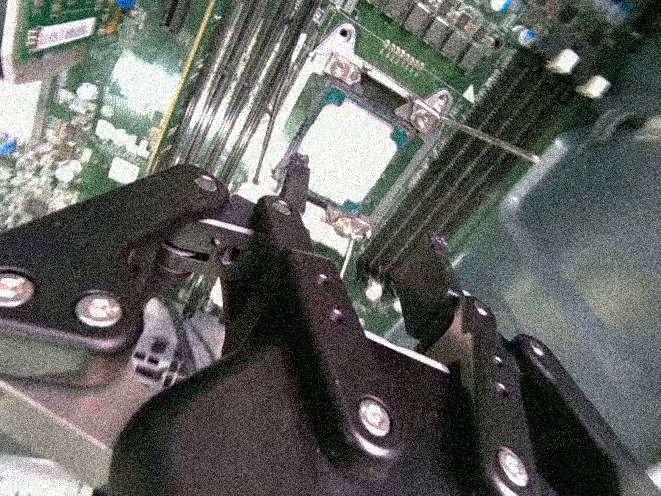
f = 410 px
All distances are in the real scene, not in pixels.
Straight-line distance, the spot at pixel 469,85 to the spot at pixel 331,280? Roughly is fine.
Just about 18cm.
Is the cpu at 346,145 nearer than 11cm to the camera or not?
No
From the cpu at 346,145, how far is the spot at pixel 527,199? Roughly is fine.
About 11cm, straight-line.
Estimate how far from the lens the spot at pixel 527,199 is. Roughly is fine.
About 23cm.
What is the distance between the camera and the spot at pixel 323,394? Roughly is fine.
Maybe 6cm.
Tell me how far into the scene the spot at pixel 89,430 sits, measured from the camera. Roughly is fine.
I'd say 6cm.
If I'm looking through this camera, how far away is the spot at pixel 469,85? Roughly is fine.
Maybe 22cm.
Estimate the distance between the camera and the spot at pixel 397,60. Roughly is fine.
It's about 21cm away.
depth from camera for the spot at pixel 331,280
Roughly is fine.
Estimated at 9cm.
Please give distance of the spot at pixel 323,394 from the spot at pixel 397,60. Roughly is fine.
~20cm
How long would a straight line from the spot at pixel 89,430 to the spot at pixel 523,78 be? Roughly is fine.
Looks like 24cm.
